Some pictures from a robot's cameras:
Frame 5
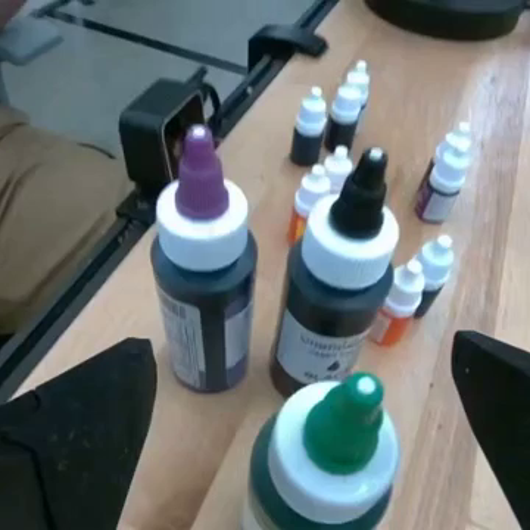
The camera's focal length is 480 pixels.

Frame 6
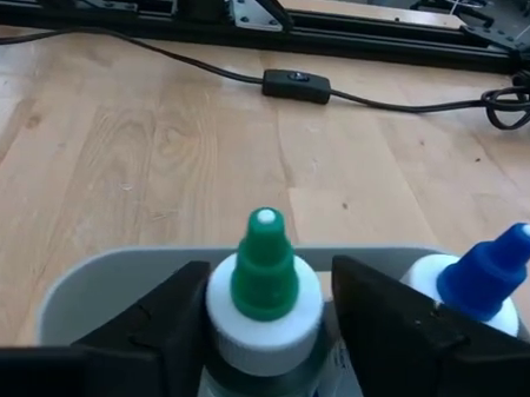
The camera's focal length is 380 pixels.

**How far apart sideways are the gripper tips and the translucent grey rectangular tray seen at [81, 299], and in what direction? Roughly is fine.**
0.06 m to the left

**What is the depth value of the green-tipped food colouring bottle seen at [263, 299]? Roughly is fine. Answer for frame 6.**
0.08 m

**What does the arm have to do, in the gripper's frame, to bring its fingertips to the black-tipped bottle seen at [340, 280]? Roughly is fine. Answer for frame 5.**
0.01 m to the right, then 0.00 m up, then 0.04 m forward

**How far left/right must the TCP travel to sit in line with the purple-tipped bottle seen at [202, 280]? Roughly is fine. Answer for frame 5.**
0.03 m to the left

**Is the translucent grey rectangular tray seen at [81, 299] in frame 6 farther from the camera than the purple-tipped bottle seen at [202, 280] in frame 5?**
Nope

